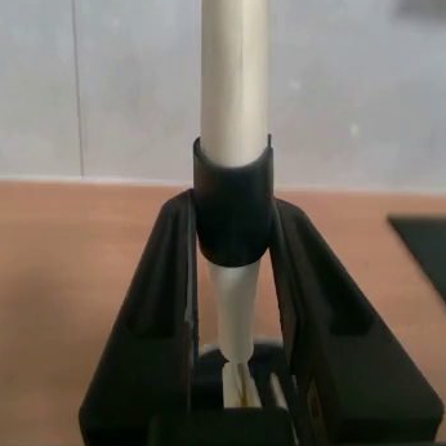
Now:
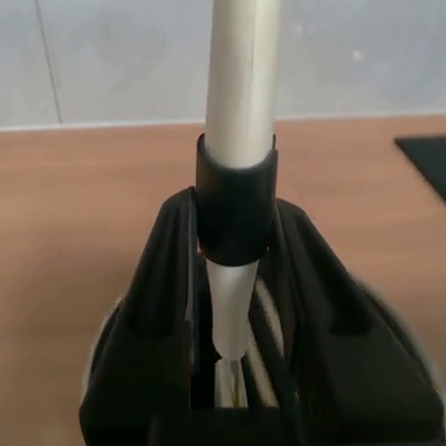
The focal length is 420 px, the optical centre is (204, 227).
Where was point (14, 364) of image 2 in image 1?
[33, 406]
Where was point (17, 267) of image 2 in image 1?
[39, 313]
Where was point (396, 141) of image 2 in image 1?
[388, 217]
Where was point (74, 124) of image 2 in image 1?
[95, 176]
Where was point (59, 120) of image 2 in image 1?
[82, 173]
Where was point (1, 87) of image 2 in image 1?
[35, 139]
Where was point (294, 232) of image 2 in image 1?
on the gripper
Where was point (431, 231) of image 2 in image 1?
[415, 308]
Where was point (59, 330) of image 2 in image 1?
[75, 377]
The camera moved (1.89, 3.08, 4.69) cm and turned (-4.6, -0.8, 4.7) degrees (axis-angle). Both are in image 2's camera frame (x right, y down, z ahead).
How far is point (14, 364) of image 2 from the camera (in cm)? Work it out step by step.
In image 1: (33, 406)
Lens distortion: small
Corrected for the turn = (33, 406) rotated by (4.6, 0.8, -4.7) degrees = (58, 379)
Parallax in x = 58 - 14 = 44 px
Pixels from centre = 58 - 204 = -146 px
Depth = (focal length · move right - pixels from centre · move ahead) / parallax = (420 · 1.89 - (-146) · 4.69) / 44 = (793.8 - (-684.74)) / 44 = 1478.54 / 44 = 33.6 cm
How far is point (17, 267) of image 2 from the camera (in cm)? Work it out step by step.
In image 1: (39, 313)
Lens distortion: small
Corrected for the turn = (39, 313) rotated by (4.6, 0.8, -4.7) degrees = (54, 291)
Parallax in x = 54 - 17 = 37 px
Pixels from centre = 54 - 204 = -150 px
Depth = (focal length · move right - pixels from centre · move ahead) / parallax = (420 · 1.89 - (-150) · 4.69) / 37 = (793.8 - (-703.5)) / 37 = 1497.3 / 37 = 40.5 cm
